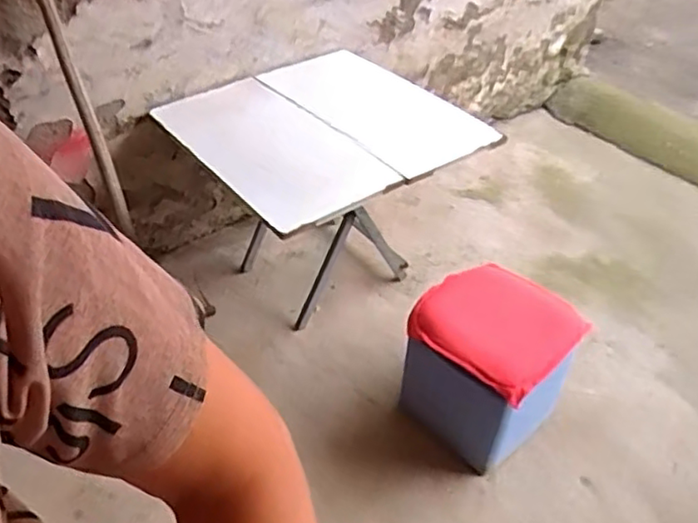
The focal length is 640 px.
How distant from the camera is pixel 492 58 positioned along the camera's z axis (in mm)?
2442

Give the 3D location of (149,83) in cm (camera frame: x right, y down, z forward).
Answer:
(-53.9, -48.0, 172.0)

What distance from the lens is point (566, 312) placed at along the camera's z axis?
56.08 inches

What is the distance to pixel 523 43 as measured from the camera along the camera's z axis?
2.469m

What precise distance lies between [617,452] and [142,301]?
1.545 meters

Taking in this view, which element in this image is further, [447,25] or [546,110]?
[546,110]

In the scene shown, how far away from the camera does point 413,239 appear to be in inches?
84.91

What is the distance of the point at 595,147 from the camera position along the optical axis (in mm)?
2539

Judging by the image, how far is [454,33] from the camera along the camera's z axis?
230.4 cm

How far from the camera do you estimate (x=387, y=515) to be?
4.745 ft

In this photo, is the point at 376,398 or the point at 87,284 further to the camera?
the point at 376,398

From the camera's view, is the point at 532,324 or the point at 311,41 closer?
the point at 532,324

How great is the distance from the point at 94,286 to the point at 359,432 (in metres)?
1.432

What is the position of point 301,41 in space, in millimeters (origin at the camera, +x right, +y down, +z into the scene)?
(-144, -666, 1943)

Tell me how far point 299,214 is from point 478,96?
142.2cm

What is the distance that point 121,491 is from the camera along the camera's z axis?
0.992 meters

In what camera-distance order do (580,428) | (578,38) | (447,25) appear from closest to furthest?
(580,428) → (447,25) → (578,38)

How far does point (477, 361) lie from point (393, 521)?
16.55 inches

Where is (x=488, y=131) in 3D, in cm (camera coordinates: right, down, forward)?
(35.8, -33.3, 167.0)

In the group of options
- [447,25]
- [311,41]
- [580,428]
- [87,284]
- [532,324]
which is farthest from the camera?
[447,25]

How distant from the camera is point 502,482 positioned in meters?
1.489

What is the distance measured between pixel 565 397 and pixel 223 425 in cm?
146.6

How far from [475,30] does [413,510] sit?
5.436ft
